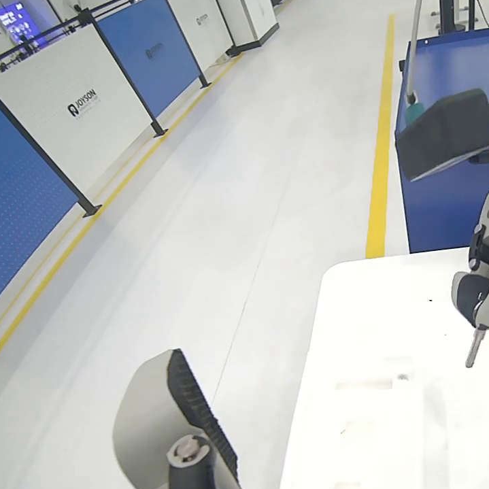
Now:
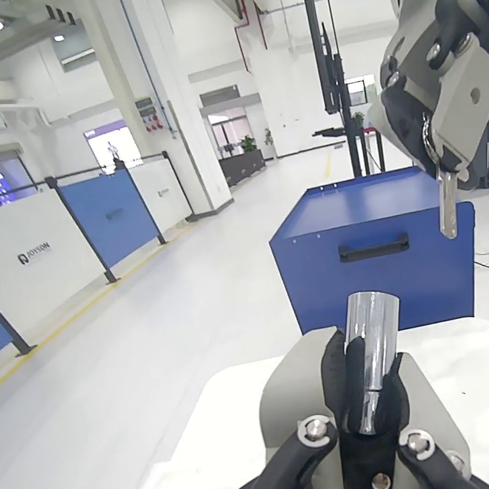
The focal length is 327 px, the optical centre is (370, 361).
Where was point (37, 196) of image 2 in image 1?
[76, 34]
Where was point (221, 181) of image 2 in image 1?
[265, 1]
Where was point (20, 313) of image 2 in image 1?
[79, 170]
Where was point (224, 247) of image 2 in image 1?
[275, 93]
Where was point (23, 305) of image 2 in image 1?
[81, 162]
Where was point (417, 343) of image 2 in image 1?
out of view
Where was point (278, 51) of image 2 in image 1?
out of view
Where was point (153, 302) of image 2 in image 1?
[208, 161]
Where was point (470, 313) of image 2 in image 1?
out of view
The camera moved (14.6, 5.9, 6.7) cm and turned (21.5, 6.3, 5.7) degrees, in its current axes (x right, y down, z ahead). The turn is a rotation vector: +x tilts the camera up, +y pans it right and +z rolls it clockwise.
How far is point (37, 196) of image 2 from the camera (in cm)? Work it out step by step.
Same point in image 1: (76, 34)
Lens distortion: too large to triangulate
Depth ≈ 285.5 cm
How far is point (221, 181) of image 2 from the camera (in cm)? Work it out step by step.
Same point in image 1: (265, 1)
Lens distortion: too large to triangulate
Depth ≈ 565.7 cm
